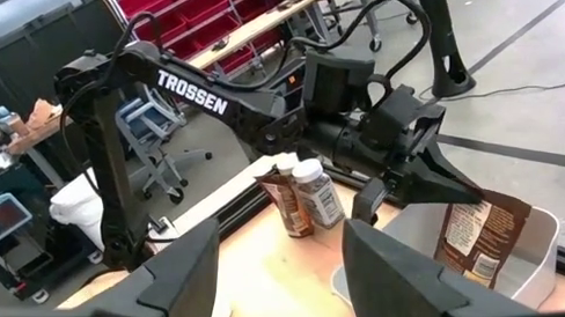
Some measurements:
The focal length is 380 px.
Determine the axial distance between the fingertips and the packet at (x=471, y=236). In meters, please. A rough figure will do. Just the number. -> 0.24
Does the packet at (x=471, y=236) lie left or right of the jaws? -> right
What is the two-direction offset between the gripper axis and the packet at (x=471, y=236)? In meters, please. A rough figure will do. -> right 0.23, then down 0.15
